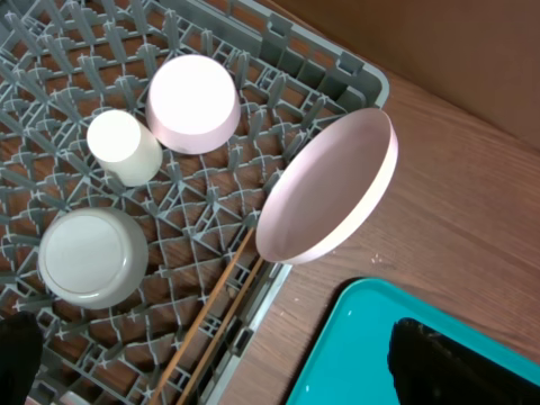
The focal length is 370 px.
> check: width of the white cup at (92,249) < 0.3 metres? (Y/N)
Y
